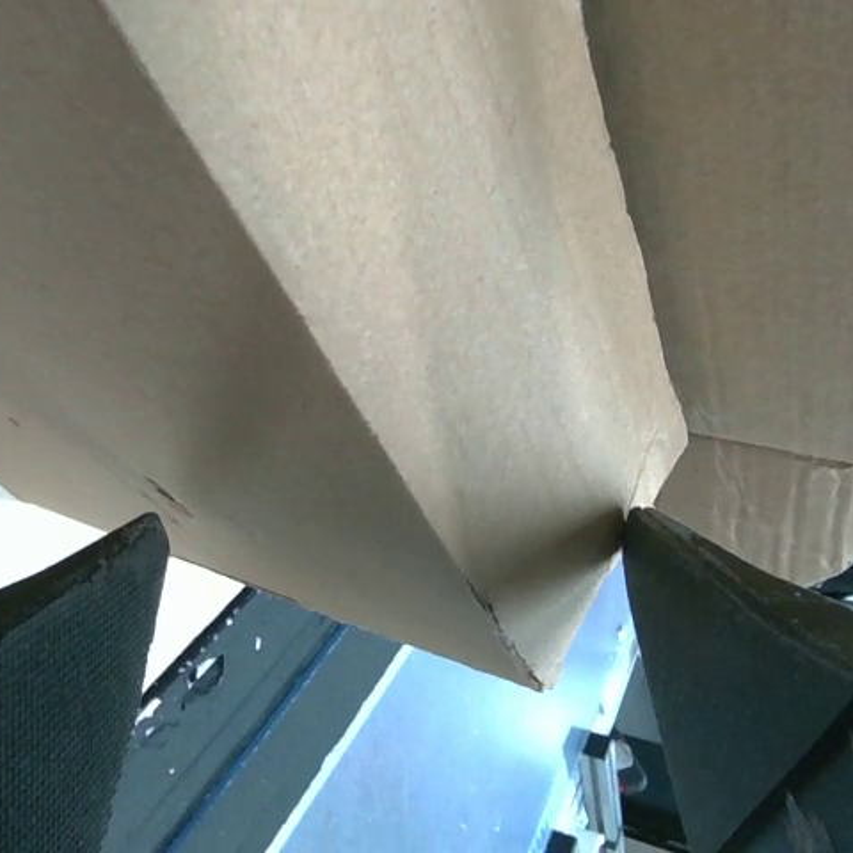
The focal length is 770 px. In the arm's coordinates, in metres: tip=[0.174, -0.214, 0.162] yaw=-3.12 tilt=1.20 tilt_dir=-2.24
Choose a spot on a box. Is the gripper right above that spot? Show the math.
Box: at (210, 244)
Spot straight below the gripper: (398, 526)
Offset right in the picture: about -0.071 m
Offset up in the picture: about 0.043 m
Picture right, in the arm's axes = (cos(yaw), sin(yaw)) = (cos(-3.12), sin(-3.12)) = (-1.000, -0.022)
Picture up, in the arm's axes = (-sin(yaw), cos(yaw)) = (0.022, -1.000)
Move = offset right * picture right + offset up * picture up = -0.071 * (-1.000, -0.022) + 0.043 * (0.022, -1.000) = (0.072, -0.041) m
Target = tip + move = (0.174, -0.214) + (0.072, -0.041) = (0.246, -0.255) m
Distance to move = sqrt(0.072^2 + (-0.041)^2) = 0.083 m
Lined up (within 0.02 m)? 0.083 >= 0.02, so no
